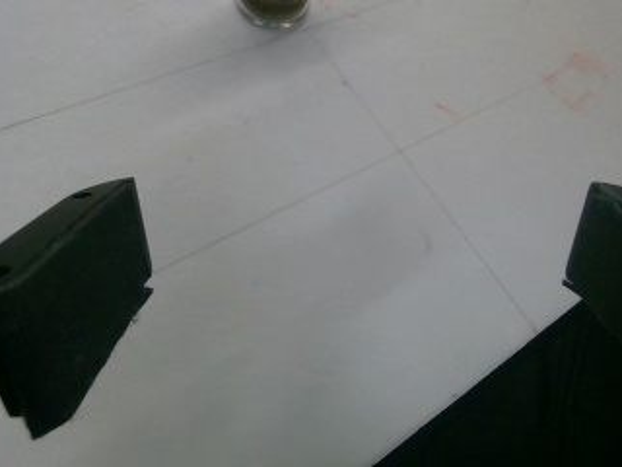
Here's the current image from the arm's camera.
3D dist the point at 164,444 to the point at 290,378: 1.9 inches
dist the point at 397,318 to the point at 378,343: 0.6 inches
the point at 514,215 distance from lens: 8.1 inches
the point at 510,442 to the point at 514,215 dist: 4.1 inches
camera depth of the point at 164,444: 5.9 inches
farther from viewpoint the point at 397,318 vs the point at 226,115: The point at 226,115
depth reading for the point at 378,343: 6.8 inches
